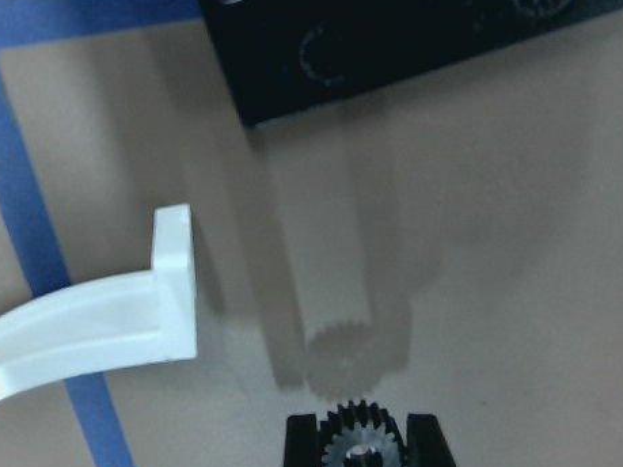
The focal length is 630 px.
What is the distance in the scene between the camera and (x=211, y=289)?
0.153 meters

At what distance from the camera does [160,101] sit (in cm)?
13.3

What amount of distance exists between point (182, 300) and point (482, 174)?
77 millimetres

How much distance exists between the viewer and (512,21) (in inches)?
4.98

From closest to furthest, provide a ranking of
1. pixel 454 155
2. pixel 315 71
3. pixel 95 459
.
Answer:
pixel 315 71
pixel 454 155
pixel 95 459

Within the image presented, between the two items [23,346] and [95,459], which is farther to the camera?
[95,459]

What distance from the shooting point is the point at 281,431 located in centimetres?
17.3

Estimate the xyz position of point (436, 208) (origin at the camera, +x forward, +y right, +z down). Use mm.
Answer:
(153, 30, -6)

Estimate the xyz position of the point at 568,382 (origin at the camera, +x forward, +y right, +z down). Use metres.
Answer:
(0.181, 0.074, 0.043)

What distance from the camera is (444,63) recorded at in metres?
0.128

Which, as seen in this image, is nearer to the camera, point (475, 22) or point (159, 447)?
point (475, 22)

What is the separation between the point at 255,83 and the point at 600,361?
12.7 cm

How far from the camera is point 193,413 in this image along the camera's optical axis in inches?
6.57

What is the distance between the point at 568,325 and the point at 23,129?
0.475ft

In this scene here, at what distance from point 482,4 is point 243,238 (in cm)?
7.2

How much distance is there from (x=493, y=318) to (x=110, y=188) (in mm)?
103

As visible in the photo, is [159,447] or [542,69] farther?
[159,447]

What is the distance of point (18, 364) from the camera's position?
0.127 m

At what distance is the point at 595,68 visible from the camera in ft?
0.473

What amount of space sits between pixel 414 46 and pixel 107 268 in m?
0.084

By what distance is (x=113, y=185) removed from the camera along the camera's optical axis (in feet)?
0.456

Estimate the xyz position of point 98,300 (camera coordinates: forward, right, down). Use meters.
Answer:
(0.140, -0.047, 0.015)

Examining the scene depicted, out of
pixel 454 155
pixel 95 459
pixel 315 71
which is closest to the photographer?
pixel 315 71
